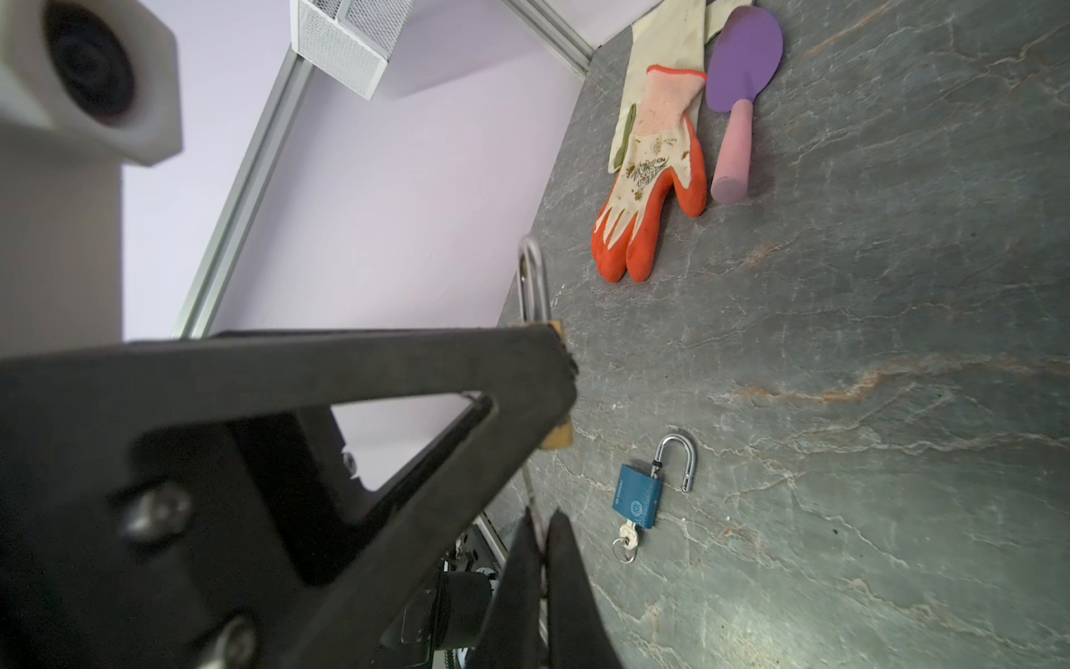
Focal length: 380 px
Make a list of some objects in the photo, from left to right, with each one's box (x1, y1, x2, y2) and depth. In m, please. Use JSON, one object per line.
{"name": "white perforated metal box", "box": [291, 0, 413, 99], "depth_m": 0.420}
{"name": "orange white glove", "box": [591, 65, 707, 282], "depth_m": 0.389}
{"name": "blue padlock", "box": [612, 433, 696, 529], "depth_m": 0.296}
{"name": "silver key", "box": [612, 521, 639, 564], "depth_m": 0.307}
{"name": "purple trowel", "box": [706, 6, 784, 204], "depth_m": 0.351}

